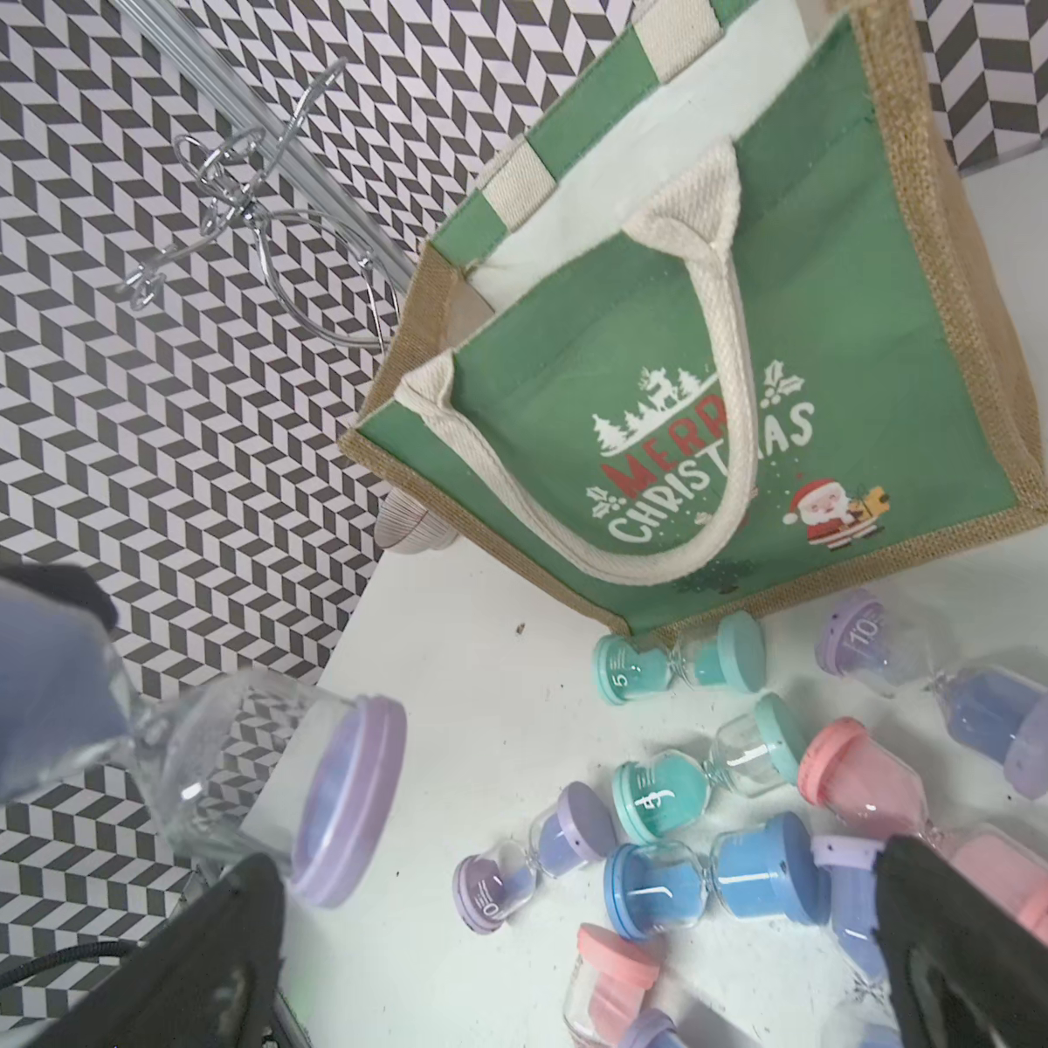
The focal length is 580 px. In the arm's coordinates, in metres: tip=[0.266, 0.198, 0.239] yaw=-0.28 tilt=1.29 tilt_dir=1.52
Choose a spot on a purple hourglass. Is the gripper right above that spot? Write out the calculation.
Purple hourglass: at (24, 715)
Where the gripper would land: (914, 1031)
Offset right in the picture ≈ -0.058 m
Offset up in the picture ≈ 0.018 m
Picture right, in the arm's axes = (cos(yaw), sin(yaw)) = (cos(-0.28), sin(-0.28)) = (0.961, -0.276)
Picture up, in the arm's axes = (-sin(yaw), cos(yaw)) = (0.276, 0.961)
Move = offset right * picture right + offset up * picture up = -0.058 * (0.961, -0.276) + 0.018 * (0.276, 0.961) = (-0.051, 0.033) m
Goal = tip + move = (0.266, 0.198) + (-0.051, 0.033) = (0.215, 0.231) m
Distance to move = sqrt((-0.051)^2 + 0.033^2) = 0.061 m
Lined up (within 0.02 m)? 0.061 >= 0.02, so no
